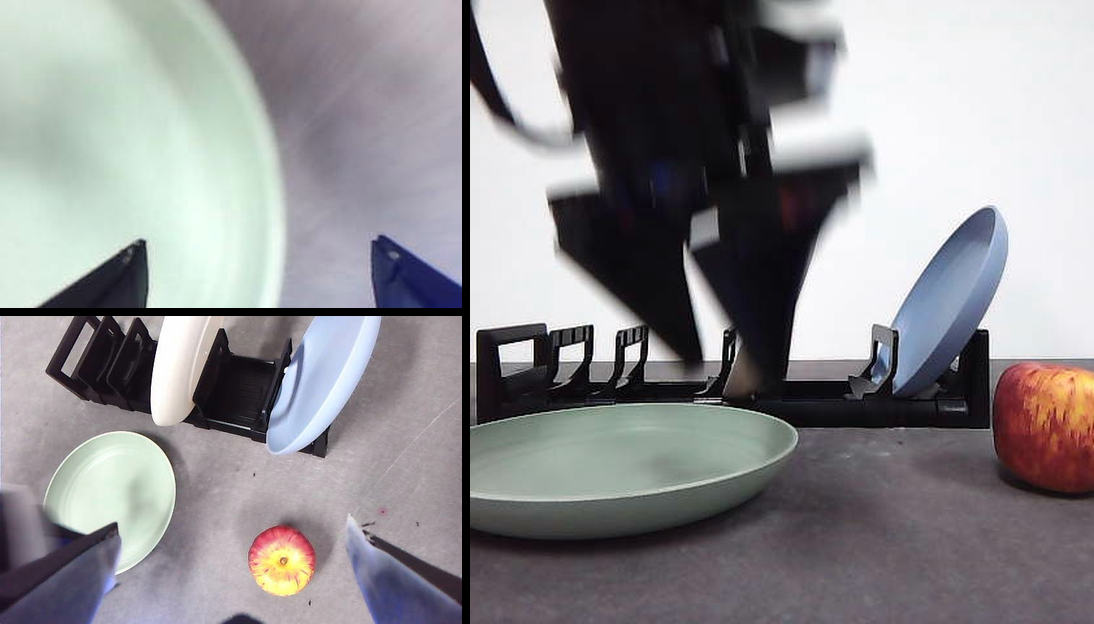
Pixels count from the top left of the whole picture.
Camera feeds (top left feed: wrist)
1. The green plate at pixel <28, 151>: how far in front of the fingers, along the direction the hand points (inches)? Format: JSON
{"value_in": 2.6}
2. The green plate at pixel <28, 151> sideways from the fingers: how far (inches)? Format: JSON Positive means right.
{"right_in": -3.0}
